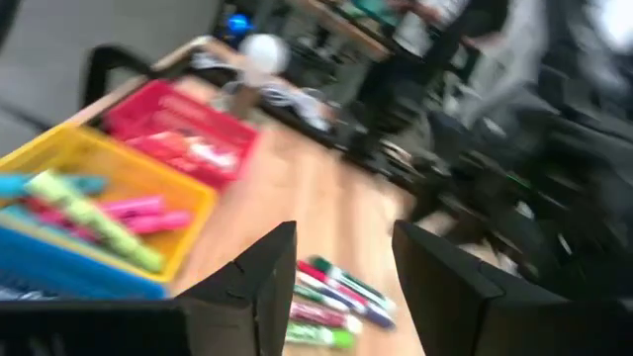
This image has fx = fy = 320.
How much more distant than the spot at pixel 571,78 is the spot at pixel 181,35? In centimeters, please.

214

distance camera the spot at pixel 185,282
In centimeters, please.

31

What's the depth to the spot at pixel 161,193? In centimeters, please.

33

What's the depth of the spot at pixel 368,266 in this frame? In centimeters, please.

46

